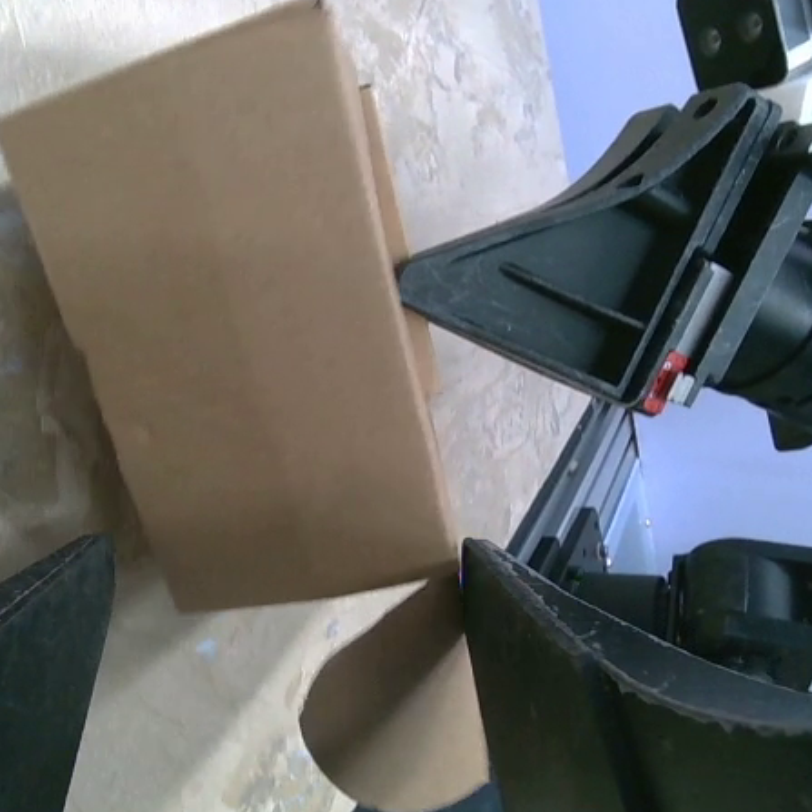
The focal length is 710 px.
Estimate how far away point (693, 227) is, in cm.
21.5
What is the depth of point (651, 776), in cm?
6.5
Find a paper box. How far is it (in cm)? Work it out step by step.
Location: (206, 195)
Opposite edges: (160, 55), (435, 805)
Size in pixels = sqrt((435 - 160)^2 + (805 - 55)^2) = 799 px
Physical size ≈ 14.8 cm
Distance = focal length * physical size / size in pixels = 710 * 14.8 / 799 = 13.2 cm
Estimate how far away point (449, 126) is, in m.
0.393
